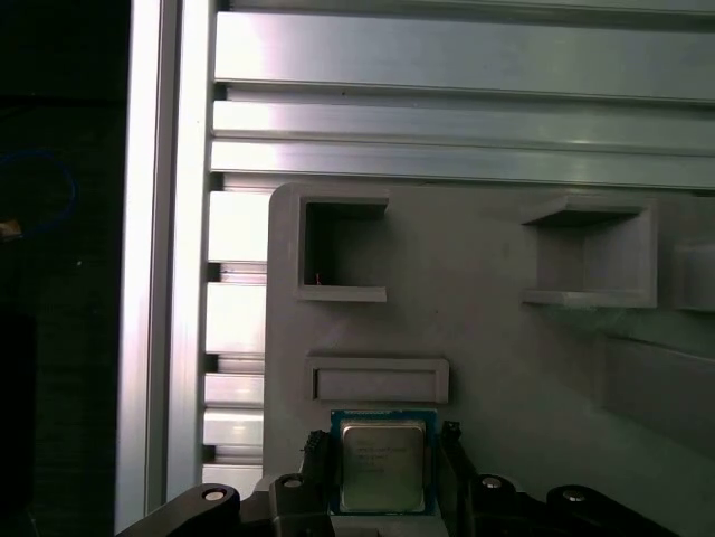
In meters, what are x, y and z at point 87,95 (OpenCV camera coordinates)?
(-0.633, -0.422, 1.033)

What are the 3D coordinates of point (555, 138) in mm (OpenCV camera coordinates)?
(90, -62, 198)

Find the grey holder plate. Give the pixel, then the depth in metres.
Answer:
(492,369), 0.189 metres

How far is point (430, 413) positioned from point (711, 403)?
8.5 centimetres

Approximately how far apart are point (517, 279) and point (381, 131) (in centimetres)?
8.8

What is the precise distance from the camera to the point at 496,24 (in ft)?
0.652

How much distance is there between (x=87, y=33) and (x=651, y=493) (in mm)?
1315

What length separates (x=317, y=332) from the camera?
18.8cm

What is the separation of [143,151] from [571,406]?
21.6 cm

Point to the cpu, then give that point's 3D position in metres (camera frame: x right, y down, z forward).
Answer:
[383,468], at (0.010, 0.067, 0.152)

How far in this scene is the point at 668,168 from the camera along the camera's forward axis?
198mm

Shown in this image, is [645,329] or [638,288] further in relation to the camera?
[645,329]

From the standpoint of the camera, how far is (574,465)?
0.621ft

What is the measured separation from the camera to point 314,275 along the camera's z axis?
6.90 inches

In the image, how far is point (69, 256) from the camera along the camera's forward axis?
103.2 centimetres

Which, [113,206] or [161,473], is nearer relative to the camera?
[161,473]

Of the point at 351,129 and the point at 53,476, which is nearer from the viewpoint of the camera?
the point at 351,129

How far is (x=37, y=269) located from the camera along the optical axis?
1030 millimetres

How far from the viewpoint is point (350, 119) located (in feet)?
0.647
